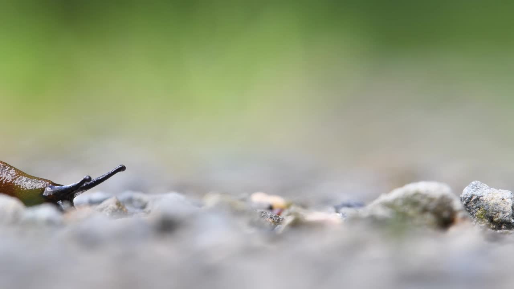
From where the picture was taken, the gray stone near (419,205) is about 4.8 inches away.
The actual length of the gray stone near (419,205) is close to 0.7 inches.
